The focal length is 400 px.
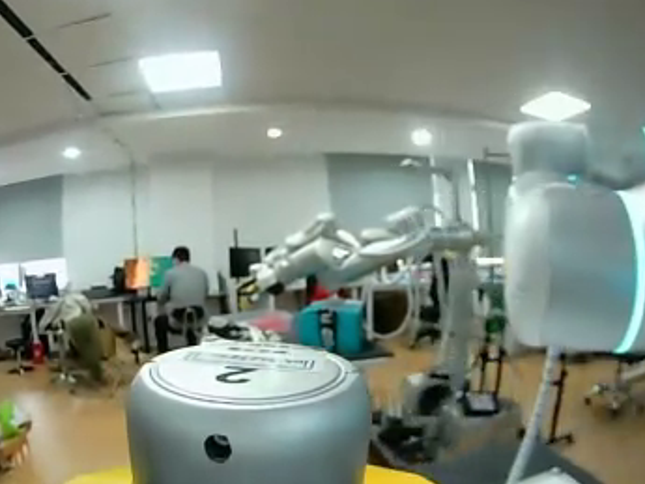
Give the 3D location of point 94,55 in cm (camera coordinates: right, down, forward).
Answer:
(-149.3, -138.0, 221.0)

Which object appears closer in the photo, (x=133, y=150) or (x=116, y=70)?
(x=116, y=70)

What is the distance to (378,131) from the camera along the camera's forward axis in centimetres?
455.6

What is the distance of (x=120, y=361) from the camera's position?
328.4 cm

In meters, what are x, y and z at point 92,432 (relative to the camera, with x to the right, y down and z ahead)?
(-1.532, 1.268, 2.115)

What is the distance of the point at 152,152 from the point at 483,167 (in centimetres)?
416.1

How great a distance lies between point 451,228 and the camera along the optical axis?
1.921m

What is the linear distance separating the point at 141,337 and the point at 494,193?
4829 mm

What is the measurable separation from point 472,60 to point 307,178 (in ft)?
8.524

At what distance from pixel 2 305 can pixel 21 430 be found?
2961 millimetres

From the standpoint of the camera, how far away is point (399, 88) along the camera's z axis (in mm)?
3579

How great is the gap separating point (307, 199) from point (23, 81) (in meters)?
3.454

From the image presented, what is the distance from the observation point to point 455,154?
5411 millimetres

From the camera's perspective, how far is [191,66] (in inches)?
106.55

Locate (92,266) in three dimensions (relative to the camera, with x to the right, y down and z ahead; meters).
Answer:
(-2.834, 0.236, 4.327)

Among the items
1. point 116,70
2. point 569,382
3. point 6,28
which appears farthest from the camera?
point 569,382

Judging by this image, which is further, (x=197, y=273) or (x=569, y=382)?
(x=197, y=273)

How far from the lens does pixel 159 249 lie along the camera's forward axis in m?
4.440

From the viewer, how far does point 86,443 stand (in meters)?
1.954

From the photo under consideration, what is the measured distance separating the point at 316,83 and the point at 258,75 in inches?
21.65

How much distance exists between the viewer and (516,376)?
307.4cm

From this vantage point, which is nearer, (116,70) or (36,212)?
(116,70)

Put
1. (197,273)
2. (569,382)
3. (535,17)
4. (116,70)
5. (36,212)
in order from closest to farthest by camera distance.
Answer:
(535,17), (116,70), (569,382), (197,273), (36,212)
